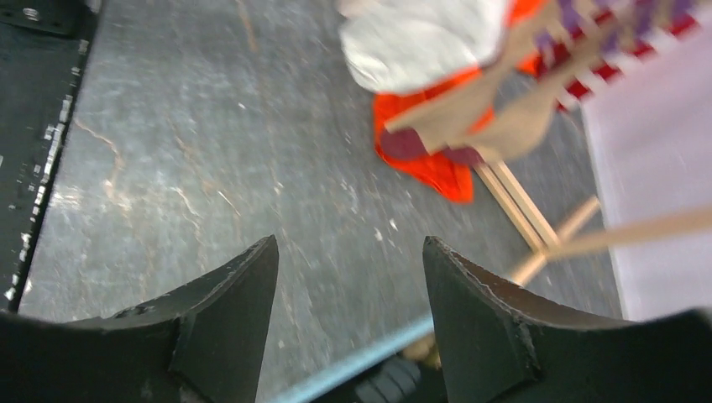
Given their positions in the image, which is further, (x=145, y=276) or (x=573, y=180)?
(x=573, y=180)

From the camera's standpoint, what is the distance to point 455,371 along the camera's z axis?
10.1cm

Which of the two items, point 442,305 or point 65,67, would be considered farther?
point 65,67

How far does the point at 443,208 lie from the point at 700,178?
0.338 metres

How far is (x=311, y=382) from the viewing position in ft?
1.103

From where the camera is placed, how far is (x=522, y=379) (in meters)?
0.061

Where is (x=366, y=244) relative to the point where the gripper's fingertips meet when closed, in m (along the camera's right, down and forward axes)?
(0.016, 0.032, 0.273)

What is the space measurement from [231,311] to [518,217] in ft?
1.526

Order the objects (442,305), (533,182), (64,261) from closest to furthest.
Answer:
1. (442,305)
2. (64,261)
3. (533,182)

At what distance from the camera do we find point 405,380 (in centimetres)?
30.1

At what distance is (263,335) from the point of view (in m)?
0.121

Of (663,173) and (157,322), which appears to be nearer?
(157,322)

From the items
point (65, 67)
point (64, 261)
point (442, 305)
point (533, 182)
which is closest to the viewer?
point (442, 305)

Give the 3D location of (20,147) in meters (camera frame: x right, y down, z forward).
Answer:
(-0.317, -0.053, 0.342)

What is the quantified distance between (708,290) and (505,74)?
0.414 meters

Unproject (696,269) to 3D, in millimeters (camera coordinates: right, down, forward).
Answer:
(440, 85, 463)

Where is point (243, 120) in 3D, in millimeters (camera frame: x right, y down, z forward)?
(-129, -96, 421)

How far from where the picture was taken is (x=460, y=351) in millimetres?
96

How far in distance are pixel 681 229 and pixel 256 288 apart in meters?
0.389

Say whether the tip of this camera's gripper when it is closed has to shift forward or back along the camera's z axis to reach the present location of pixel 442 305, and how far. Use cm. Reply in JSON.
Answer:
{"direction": "back", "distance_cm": 3.6}

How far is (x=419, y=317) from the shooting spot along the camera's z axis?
16.37 inches

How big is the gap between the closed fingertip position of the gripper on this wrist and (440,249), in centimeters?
4.1

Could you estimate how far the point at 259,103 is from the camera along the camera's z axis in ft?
1.423

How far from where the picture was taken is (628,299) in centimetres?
52.2

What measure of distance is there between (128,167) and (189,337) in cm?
36.6

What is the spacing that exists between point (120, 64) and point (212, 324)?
0.429 m

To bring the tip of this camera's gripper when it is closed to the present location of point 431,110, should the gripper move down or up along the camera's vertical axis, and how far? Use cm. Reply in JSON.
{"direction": "up", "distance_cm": 10.6}
